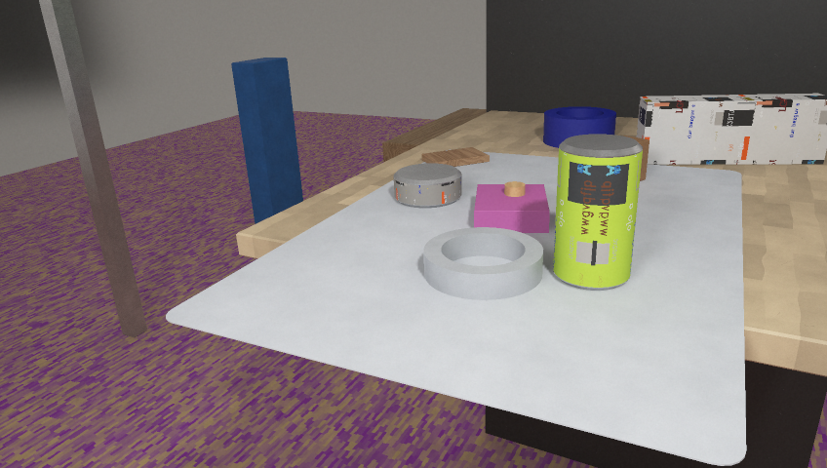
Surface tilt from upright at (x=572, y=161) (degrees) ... 0
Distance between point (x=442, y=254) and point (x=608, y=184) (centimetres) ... 15.4
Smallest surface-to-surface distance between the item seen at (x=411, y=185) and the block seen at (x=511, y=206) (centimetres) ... 2.4
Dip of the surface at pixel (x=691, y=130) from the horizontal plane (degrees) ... 90
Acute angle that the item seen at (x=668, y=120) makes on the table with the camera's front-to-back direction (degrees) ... 80
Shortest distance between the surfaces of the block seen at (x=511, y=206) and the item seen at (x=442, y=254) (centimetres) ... 4.6
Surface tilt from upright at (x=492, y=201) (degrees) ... 90
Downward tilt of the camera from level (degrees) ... 22
